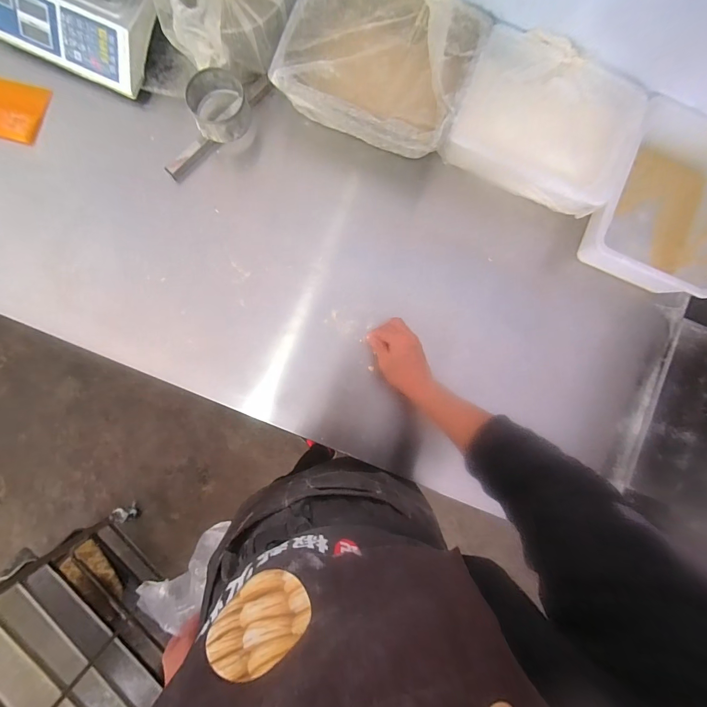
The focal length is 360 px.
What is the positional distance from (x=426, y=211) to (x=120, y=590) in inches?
60.17

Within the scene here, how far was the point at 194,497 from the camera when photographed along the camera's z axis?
142.0cm

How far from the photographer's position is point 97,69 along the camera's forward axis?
666 millimetres

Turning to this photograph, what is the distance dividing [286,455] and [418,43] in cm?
134.4

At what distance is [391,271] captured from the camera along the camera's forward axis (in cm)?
81.3

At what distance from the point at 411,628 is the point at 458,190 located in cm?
73.2

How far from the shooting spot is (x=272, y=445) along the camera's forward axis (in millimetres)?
1480

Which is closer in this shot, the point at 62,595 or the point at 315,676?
the point at 315,676

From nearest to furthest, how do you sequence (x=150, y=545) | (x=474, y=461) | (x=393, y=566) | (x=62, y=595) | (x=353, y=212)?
(x=393, y=566) → (x=474, y=461) → (x=353, y=212) → (x=62, y=595) → (x=150, y=545)

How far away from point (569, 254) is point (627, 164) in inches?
6.77

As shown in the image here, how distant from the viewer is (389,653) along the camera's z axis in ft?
0.73

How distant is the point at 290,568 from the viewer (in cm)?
31.6

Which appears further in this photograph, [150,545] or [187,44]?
[150,545]

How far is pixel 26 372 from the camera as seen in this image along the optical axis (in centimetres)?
149.4

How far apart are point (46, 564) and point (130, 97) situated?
4.129 feet

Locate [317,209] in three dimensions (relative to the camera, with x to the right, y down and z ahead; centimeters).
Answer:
(-8.1, -32.8, 81.8)

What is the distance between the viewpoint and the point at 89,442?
1429 millimetres

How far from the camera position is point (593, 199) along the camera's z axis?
2.149 ft

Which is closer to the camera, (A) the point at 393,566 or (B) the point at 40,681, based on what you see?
(A) the point at 393,566

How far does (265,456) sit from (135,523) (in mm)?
512

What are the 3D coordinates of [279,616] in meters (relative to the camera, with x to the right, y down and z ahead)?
(-0.059, 0.210, 0.288)

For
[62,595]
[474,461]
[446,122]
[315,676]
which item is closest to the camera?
[315,676]

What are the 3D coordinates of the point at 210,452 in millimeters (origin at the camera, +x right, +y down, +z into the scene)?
(-567, 396, 1435)
